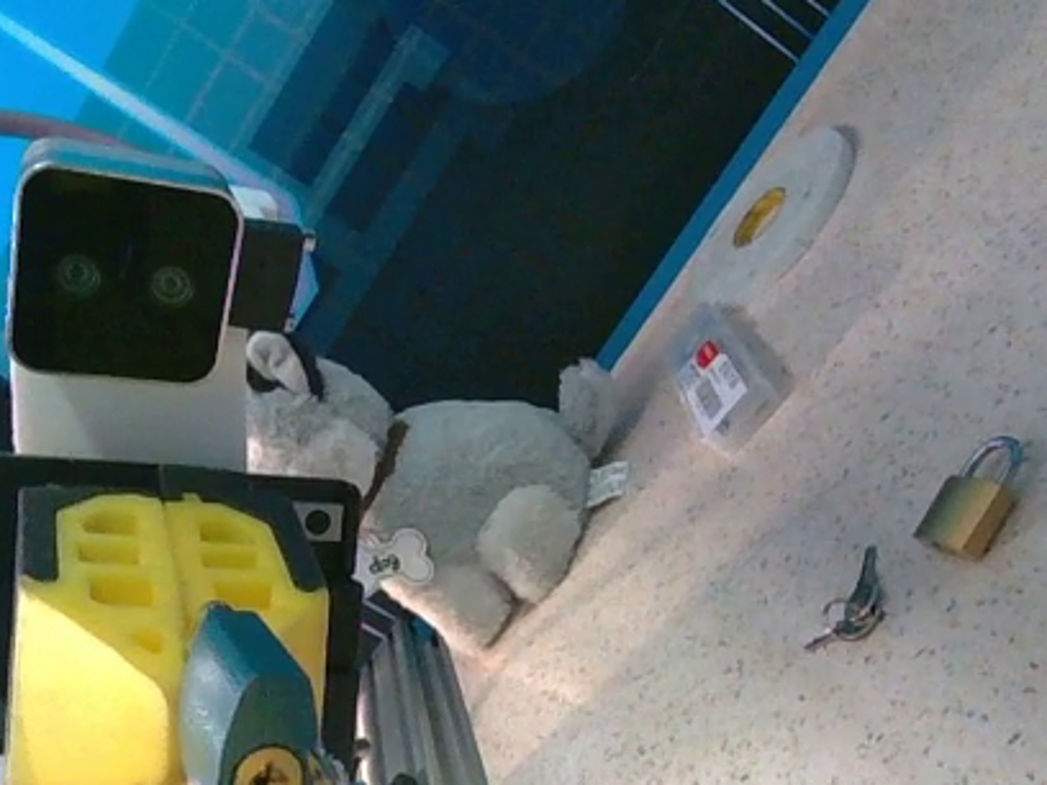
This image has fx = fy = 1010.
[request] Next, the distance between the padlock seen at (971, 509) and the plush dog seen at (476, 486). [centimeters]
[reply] Roughly 29 cm.
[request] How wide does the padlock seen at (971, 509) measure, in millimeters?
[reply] Roughly 22 mm.
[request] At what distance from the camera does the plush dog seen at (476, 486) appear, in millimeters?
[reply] Roughly 578 mm.
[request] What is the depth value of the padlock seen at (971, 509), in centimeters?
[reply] Roughly 32 cm.
